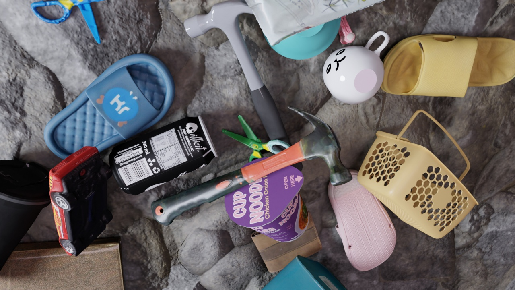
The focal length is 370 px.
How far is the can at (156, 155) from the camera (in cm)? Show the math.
Opposite edges: (113, 175), (210, 136)
Real size parallel to the image plane ≈ 15.9 cm
Size in the image = √((210 - 113)² + (175 - 136)²) = 105 px
Distance = focal length × real size / size in the image = 370 × 15.9 / 105 = 56.0 cm
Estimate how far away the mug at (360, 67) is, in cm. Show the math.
Opposite edges: (386, 33), (333, 97)
Real size parallel to the image plane ≈ 12.9 cm
Size in the image = √((386 - 333)² + (97 - 33)²) = 83 px
Distance = focal length × real size / size in the image = 370 × 12.9 / 83 = 57.5 cm
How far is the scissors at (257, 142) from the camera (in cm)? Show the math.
Opposite edges: (237, 116), (289, 147)
Real size parallel to the image plane ≈ 9.8 cm
Size in the image = √((289 - 237)² + (147 - 116)²) = 61 px
Distance = focal length × real size / size in the image = 370 × 9.8 / 61 = 59.4 cm
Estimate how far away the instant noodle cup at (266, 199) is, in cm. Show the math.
Opposite edges: (224, 203), (305, 204)
Real size parallel to the image plane ≈ 13.5 cm
Size in the image = √((305 - 224)² + (204 - 203)²) = 81 px
Distance = focal length × real size / size in the image = 370 × 13.5 / 81 = 61.7 cm
